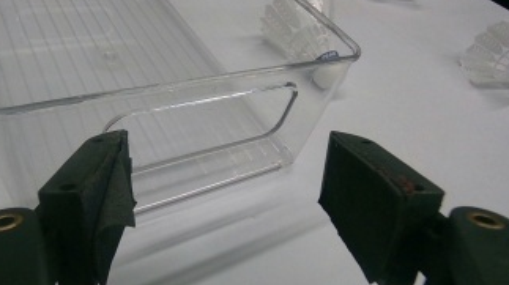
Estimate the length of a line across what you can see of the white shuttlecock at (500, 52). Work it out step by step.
Actual size ≈ 5.8 cm
Endpoints: (497, 25), (505, 84)
Size in pixels = √((505 − 497)² + (84 − 25)²) = 60 px
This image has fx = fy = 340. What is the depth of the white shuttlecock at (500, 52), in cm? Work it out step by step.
Depth = focal length × actual size / size in pixels = 340 × 5.8 / 60 = 32.9 cm
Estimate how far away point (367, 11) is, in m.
0.397
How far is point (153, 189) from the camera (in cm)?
18.4
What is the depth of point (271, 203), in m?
0.196
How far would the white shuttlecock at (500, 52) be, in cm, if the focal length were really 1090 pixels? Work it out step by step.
Depth = focal length × actual size / size in pixels = 1090 × 5.8 / 60 = 105.4 cm
